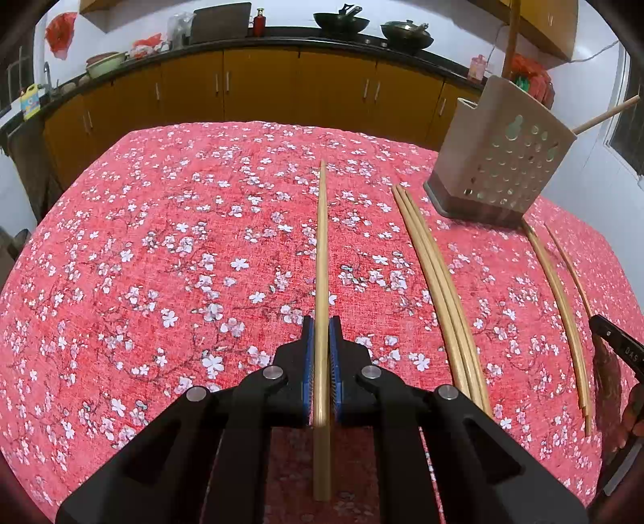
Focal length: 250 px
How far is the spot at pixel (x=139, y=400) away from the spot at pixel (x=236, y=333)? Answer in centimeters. Straight line: 6.9 cm.
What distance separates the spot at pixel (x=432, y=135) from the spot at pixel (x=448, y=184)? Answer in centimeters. I get 131.0 cm.
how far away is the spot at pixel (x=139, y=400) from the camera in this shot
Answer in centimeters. Approximately 8.7 cm.
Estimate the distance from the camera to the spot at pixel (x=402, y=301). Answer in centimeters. Approximately 14.8 cm.
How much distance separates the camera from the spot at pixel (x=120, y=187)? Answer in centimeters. The depth is 18.8 cm.
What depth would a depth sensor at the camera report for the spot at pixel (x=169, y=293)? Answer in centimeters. 12.9 cm from the camera.
